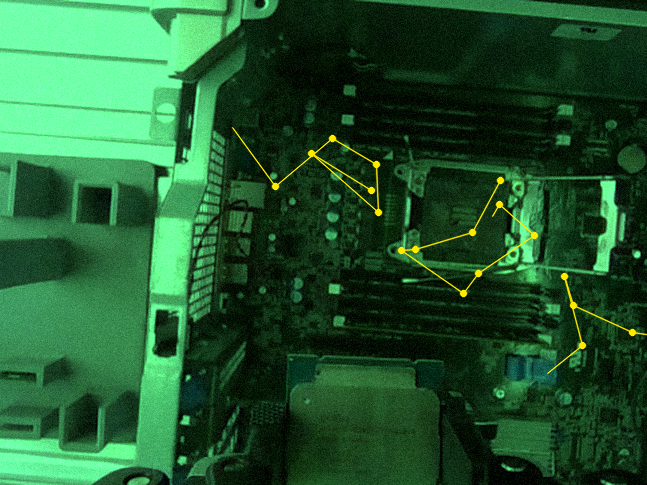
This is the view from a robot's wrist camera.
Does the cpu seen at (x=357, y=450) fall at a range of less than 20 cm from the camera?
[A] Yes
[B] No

[A]

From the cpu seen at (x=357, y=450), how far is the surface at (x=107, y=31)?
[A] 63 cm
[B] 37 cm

[B]

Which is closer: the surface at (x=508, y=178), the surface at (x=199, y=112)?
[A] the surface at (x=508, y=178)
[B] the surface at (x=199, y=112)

[B]

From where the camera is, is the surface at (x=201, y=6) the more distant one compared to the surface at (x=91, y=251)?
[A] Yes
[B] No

[B]

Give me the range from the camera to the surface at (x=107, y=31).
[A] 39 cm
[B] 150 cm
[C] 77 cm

[A]

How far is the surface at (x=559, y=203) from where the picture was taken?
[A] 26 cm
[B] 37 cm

[B]

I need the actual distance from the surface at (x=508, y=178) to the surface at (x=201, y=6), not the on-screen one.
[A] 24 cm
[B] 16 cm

[A]

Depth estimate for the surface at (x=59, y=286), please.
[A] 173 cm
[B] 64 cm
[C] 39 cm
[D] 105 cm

[C]

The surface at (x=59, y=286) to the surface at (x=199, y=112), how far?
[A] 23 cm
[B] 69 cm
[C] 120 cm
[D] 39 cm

[A]

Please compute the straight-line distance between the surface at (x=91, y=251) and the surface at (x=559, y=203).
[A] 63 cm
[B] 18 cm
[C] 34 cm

[C]

